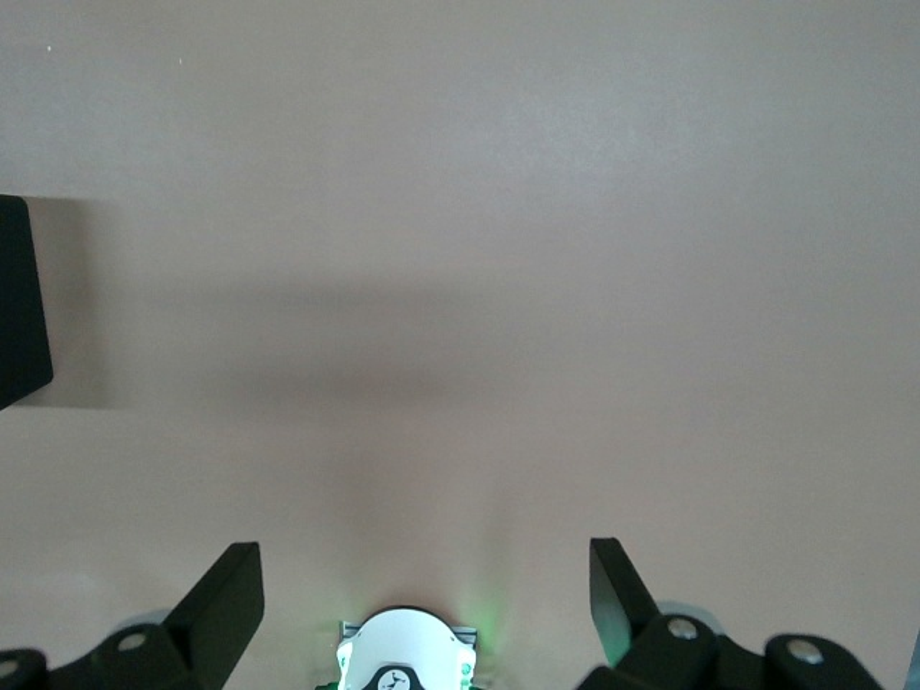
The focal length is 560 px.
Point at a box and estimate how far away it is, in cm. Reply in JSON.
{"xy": [17, 302], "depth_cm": 60.6}
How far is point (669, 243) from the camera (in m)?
0.611
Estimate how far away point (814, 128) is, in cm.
57.6
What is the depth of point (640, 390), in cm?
65.5
